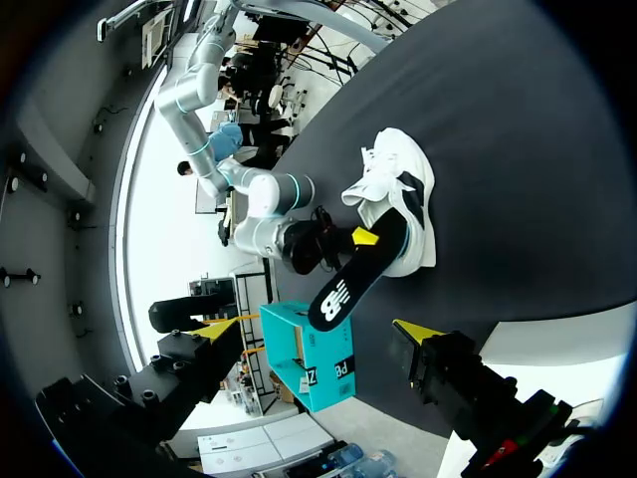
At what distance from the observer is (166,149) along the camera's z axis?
8.701 feet

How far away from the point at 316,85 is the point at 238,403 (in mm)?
4832

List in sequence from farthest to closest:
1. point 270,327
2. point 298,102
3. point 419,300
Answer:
point 298,102
point 270,327
point 419,300

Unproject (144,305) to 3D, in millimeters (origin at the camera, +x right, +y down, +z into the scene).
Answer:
(-2565, 913, 2260)

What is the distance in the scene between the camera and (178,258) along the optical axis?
2653 millimetres

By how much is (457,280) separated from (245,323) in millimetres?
3357

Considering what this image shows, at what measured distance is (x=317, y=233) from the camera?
1.258ft

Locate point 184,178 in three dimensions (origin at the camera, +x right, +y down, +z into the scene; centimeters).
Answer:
(-214.1, -105.8, 280.9)

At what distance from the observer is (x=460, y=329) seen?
0.29 metres

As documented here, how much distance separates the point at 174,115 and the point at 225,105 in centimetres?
345.2

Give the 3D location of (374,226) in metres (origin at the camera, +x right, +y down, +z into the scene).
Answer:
(0.098, -0.029, 0.344)

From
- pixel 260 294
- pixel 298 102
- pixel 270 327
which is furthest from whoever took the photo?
pixel 260 294

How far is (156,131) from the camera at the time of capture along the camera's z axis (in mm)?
2543

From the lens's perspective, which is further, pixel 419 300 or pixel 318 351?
pixel 318 351

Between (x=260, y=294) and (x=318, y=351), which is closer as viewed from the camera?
(x=318, y=351)

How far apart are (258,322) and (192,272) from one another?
1333 millimetres

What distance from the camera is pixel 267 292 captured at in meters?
3.39

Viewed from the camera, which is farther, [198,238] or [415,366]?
[198,238]

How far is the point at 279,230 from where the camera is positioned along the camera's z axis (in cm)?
44.2

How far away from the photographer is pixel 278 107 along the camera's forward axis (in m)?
2.79

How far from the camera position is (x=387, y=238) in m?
0.32

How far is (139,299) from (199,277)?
3.579ft

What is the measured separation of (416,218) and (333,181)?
342 millimetres
